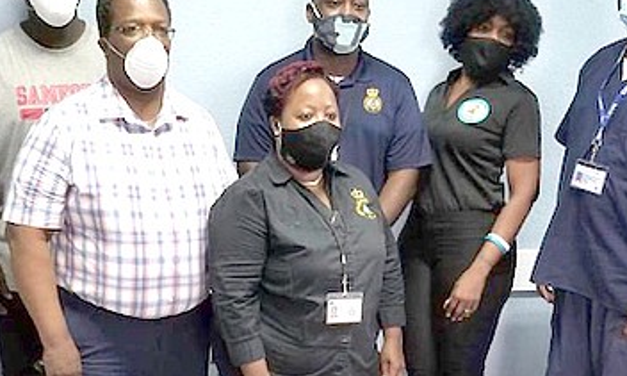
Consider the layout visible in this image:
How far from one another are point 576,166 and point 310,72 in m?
0.82

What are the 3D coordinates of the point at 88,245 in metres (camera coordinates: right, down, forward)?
(-0.51, 0.13, 1.74)

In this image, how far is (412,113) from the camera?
235 cm

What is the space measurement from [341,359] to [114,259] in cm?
57

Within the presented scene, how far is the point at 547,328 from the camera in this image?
2.96 meters

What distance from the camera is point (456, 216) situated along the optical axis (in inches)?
95.2

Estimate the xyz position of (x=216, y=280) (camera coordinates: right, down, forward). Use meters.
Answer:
(-0.22, 0.21, 1.74)

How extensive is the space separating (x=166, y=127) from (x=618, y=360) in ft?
4.30

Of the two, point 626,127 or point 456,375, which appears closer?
point 626,127

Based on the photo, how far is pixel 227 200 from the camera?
175cm

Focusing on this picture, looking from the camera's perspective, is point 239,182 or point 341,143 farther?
point 341,143

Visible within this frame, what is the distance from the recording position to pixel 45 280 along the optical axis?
172 centimetres

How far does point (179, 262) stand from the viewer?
5.79 feet

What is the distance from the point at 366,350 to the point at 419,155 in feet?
2.31

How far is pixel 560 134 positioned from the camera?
246 centimetres

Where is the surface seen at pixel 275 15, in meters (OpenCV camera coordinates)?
(-0.13, -0.56, 2.56)

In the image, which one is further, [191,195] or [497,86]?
[497,86]

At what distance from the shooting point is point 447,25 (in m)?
2.57

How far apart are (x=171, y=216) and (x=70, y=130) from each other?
29cm

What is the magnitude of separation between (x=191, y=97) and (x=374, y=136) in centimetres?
65

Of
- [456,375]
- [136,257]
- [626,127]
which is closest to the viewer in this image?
[136,257]

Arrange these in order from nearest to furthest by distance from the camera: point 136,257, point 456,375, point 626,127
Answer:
point 136,257 < point 626,127 < point 456,375

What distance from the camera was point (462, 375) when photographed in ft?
8.17
